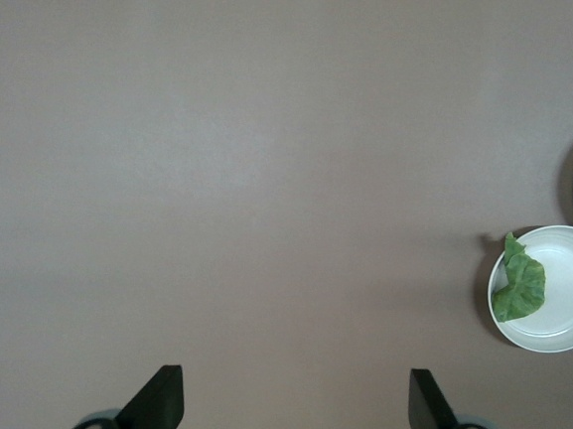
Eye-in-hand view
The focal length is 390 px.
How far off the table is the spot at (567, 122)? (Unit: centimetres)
0.0
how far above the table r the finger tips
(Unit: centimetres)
44.3
